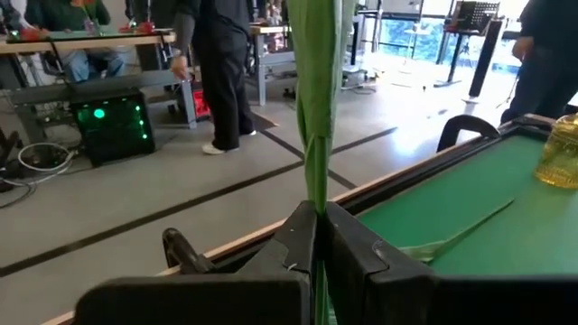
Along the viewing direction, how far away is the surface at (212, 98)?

80.6 in

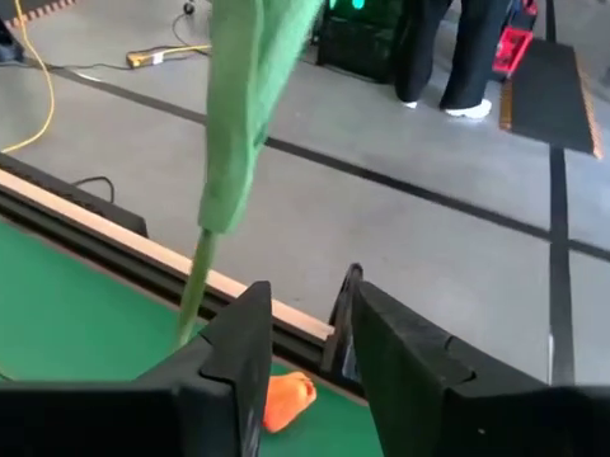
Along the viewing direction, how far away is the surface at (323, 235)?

61.9 in

